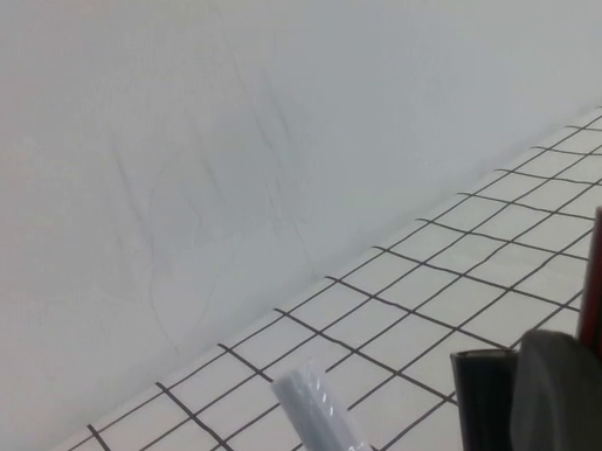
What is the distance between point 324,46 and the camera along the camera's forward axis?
1.633 feet

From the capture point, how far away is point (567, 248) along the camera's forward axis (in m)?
0.46

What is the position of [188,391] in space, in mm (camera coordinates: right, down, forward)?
(-71, 105, 449)

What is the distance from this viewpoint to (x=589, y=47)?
0.66 meters

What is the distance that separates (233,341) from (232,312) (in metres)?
0.02

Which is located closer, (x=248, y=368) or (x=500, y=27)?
(x=248, y=368)

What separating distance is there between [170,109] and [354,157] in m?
0.15

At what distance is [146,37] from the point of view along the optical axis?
427 millimetres

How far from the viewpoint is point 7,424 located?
426mm

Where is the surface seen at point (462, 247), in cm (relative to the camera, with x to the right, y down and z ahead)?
(11.6, 1.6, 50.8)

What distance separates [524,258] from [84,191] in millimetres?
281

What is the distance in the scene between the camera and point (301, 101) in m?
0.50

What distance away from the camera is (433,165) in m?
0.58

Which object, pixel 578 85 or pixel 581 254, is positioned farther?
pixel 578 85

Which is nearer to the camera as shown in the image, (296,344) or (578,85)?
(296,344)

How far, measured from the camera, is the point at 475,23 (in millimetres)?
573

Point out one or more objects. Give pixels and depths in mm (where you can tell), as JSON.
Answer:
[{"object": "black pen", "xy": [483, 406]}, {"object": "white pen", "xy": [325, 435], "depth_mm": 178}]

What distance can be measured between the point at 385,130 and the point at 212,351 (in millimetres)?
211
